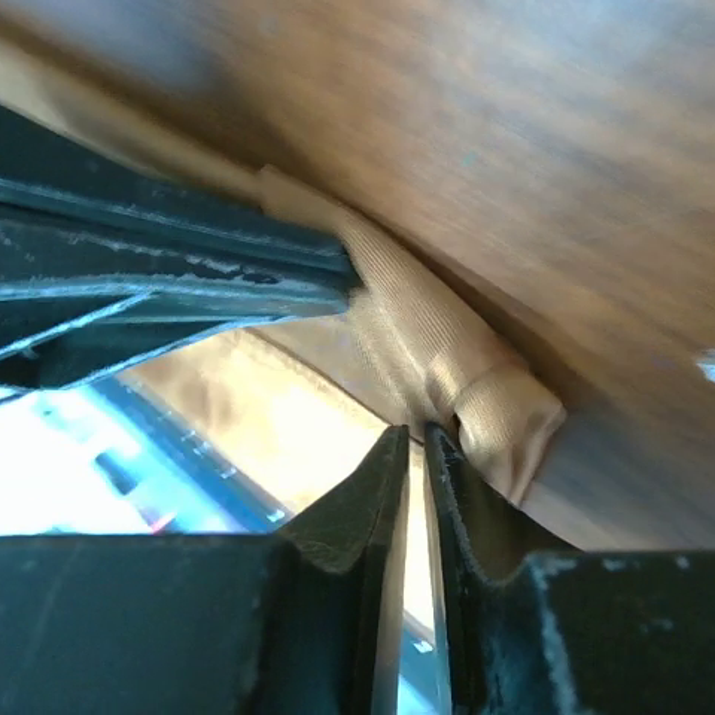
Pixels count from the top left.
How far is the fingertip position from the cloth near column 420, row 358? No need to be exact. Approximately 0.04 m.
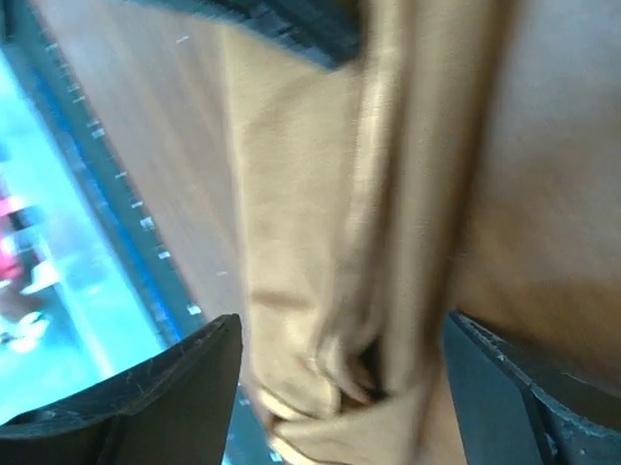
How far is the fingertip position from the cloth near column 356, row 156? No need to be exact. Approximately 0.05 m.
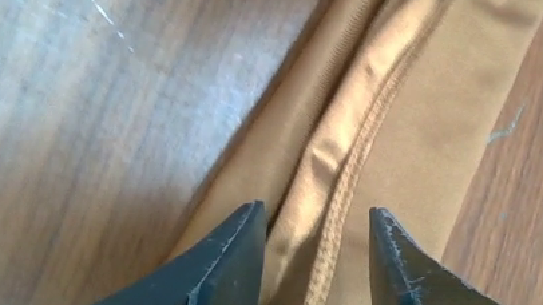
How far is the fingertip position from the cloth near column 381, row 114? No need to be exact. Approximately 0.07 m.
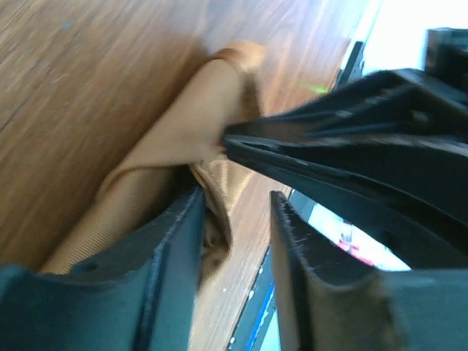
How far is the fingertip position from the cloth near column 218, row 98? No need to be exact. Approximately 0.04 m.
